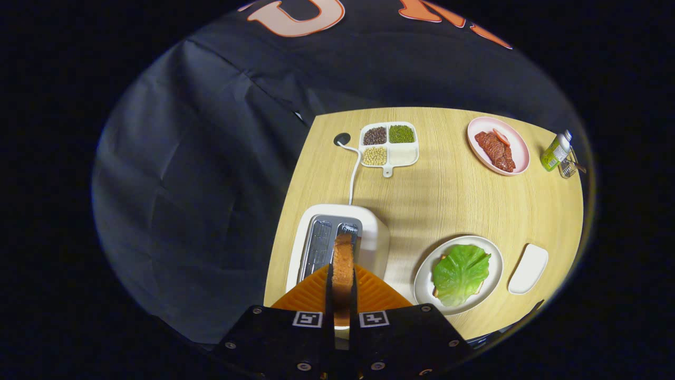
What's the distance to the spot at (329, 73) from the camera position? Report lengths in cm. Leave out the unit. 53.0
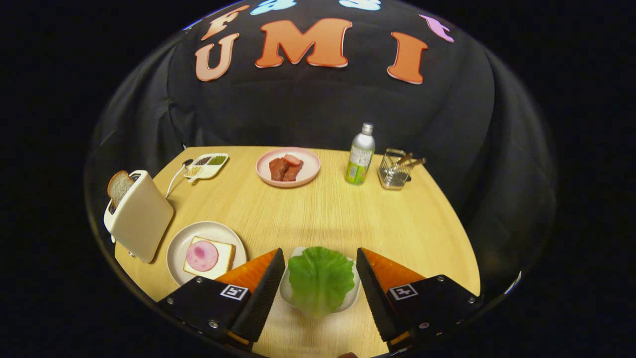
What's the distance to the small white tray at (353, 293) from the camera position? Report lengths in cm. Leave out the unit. 22.1
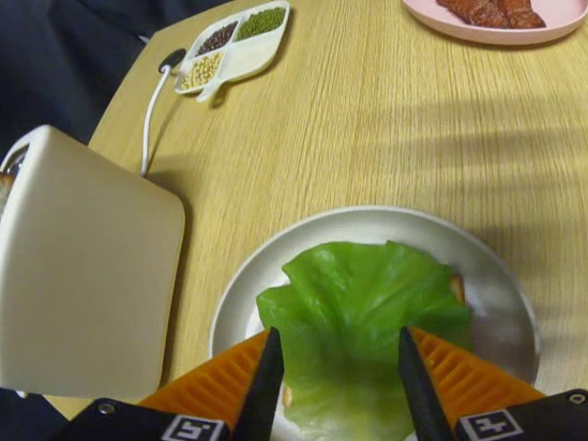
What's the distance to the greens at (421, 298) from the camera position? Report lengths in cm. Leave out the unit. 17.8
